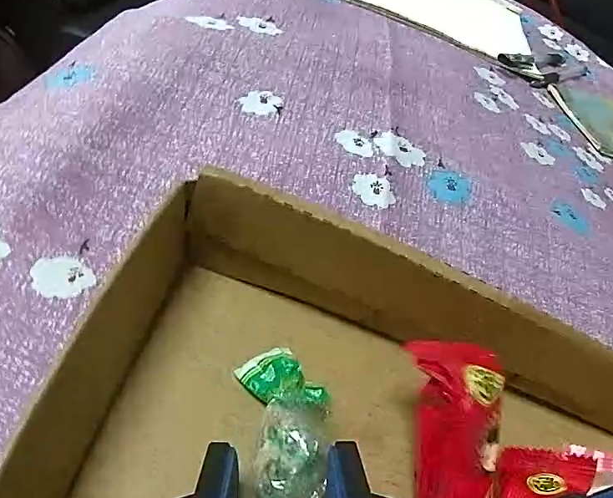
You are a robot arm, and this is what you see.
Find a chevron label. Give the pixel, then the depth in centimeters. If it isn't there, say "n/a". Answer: n/a
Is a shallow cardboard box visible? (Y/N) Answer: Y
